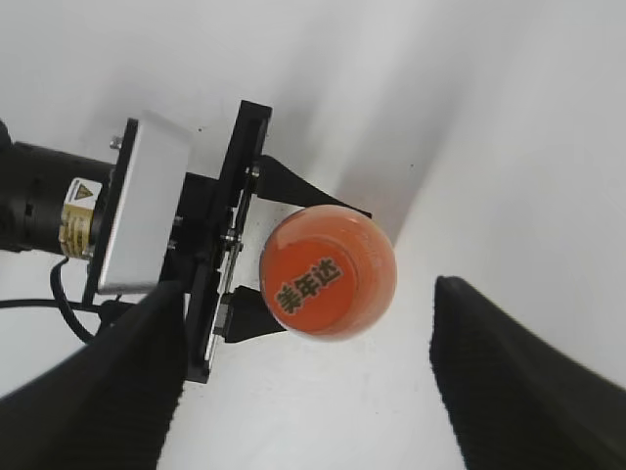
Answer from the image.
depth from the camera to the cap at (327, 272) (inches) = 6
